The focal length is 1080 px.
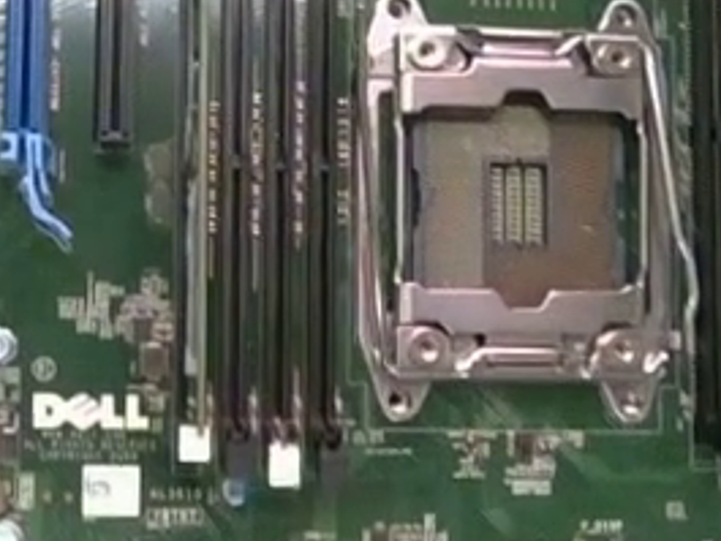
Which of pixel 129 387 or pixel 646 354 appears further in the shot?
pixel 646 354

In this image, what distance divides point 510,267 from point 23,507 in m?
0.126

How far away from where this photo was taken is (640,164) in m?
0.269

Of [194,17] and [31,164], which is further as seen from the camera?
[194,17]

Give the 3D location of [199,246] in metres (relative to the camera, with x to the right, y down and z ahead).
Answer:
(-0.037, -0.006, 0.245)

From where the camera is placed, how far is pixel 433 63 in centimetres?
25.9

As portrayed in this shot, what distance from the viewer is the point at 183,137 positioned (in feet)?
0.818

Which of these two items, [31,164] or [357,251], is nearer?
[31,164]

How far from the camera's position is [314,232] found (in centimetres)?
24.9

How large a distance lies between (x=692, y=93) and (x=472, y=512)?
115 mm

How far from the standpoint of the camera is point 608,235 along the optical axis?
267mm

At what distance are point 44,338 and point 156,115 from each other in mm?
58

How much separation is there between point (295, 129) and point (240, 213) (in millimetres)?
24

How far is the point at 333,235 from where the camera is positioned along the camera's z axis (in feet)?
0.833

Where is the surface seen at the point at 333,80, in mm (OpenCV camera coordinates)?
(-7, -45, 257)

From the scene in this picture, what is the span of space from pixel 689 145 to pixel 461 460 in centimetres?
9.6

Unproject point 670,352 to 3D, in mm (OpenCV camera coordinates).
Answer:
(73, 20, 266)

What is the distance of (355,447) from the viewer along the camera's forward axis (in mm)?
251

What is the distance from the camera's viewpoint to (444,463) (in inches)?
10.03

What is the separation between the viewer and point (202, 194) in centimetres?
24.8
